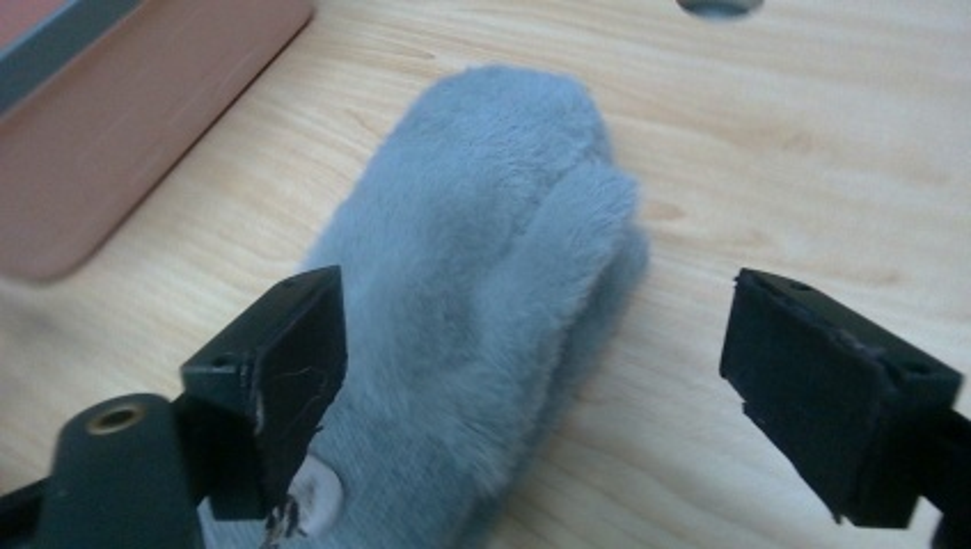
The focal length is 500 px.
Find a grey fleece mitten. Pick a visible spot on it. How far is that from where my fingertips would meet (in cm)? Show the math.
Where the fingertips would meet: at (524, 303), depth ≈ 11.2 cm
Grey fleece mitten: at (484, 243), depth ≈ 17.7 cm
Forward = object depth - fingertip depth = 17.7 - 11.2 = 6.5 cm
Right of the fingertips ≈ -0.9 cm
Down from the fingertips ≈ -1.7 cm
Straight-line distance = √(forward² + right² + down²) = √(6.5² + (-0.9)² + (-1.7)²) = 6.8 cm
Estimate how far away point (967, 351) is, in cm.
17.8
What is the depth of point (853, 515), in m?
0.069
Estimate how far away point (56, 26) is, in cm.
20.1
